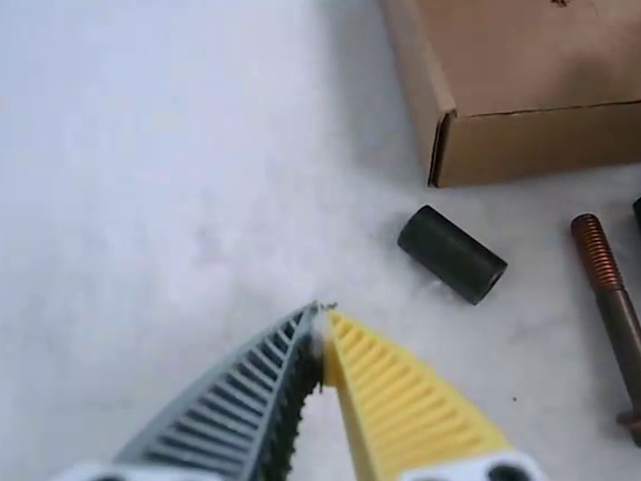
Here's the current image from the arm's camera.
Input: How far does the bolt at 624,328 sit from the sleeve at 451,254? A rough figure will do.
Output: 2 inches
Input: Check whether the sleeve at 451,254 measures more than 0.3 inches from side to side.
A: No
B: Yes
Output: B
